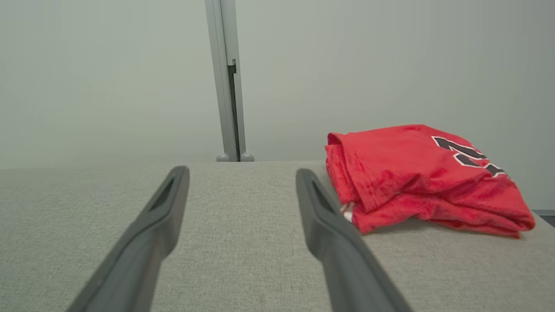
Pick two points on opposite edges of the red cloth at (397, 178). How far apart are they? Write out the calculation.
Physical span ≈ 20.4 cm
Endpoints: (330, 177), (514, 182)
Span in the image = √((514 − 330)² + (182 − 177)²) = 184 px
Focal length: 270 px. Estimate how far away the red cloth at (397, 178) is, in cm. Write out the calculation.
Distance = focal length × physical span / span in the image = 270 × 20.4 / 184 = 29.9 cm
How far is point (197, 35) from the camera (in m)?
0.672
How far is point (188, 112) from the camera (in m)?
0.761
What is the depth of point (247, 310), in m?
0.228
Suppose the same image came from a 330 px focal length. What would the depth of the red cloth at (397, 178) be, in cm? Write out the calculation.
Distance = focal length × physical span / span in the image = 330 × 20.4 / 184 = 36.6 cm
